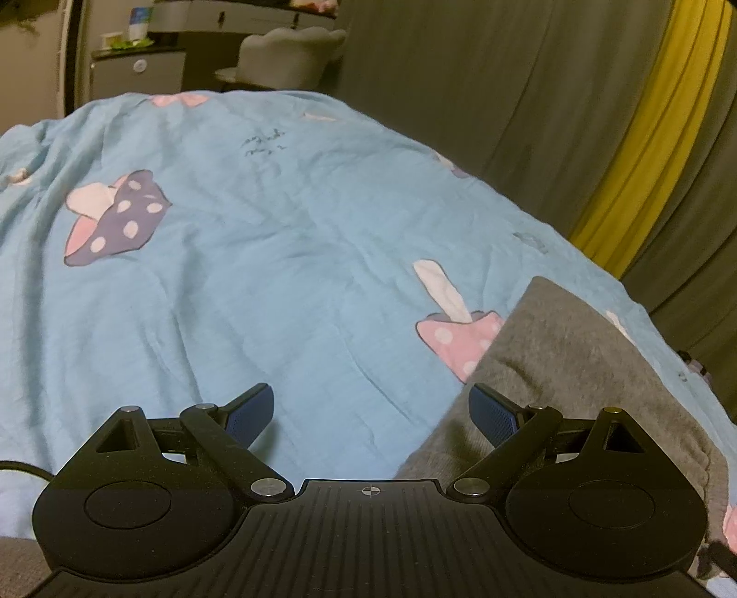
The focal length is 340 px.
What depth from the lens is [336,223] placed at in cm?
33.4

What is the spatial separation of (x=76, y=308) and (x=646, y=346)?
0.636 m

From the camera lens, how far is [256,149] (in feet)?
1.171

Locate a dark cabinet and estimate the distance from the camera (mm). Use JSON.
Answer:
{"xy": [139, 69], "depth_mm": 752}

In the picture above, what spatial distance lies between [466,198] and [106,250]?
44.4 centimetres

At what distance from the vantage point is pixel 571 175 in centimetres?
89.2

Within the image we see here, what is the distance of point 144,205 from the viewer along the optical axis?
0.811ft

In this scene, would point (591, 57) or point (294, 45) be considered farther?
point (294, 45)

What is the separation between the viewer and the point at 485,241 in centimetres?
40.0

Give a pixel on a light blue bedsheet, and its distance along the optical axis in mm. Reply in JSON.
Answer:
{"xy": [286, 258], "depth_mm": 272}

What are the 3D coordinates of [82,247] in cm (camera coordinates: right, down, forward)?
(-22.5, -4.4, 19.3)

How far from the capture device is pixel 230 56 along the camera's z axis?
100.4 centimetres

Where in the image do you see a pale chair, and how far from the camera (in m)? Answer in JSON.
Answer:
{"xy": [289, 50], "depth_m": 0.973}

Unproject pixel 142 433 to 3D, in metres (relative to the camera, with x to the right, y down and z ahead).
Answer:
(-0.060, 0.034, 0.070)

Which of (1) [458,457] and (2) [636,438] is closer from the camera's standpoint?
(2) [636,438]

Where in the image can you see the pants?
(566, 348)

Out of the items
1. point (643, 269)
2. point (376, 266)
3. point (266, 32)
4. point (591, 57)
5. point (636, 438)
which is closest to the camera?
point (636, 438)

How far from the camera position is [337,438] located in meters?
0.189

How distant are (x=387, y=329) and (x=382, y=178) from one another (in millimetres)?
238

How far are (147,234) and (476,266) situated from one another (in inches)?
12.75

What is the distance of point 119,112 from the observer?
0.319 m
